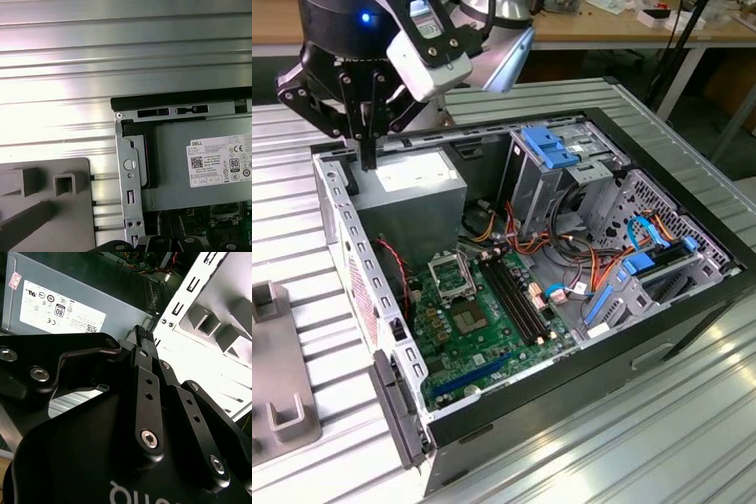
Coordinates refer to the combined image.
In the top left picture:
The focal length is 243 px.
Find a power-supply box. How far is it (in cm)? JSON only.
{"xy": [221, 157], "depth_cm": 21.9}
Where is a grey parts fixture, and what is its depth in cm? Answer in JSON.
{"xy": [33, 198], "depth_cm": 36.1}
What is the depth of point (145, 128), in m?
0.21
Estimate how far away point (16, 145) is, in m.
0.37
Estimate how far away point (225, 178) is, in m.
0.22
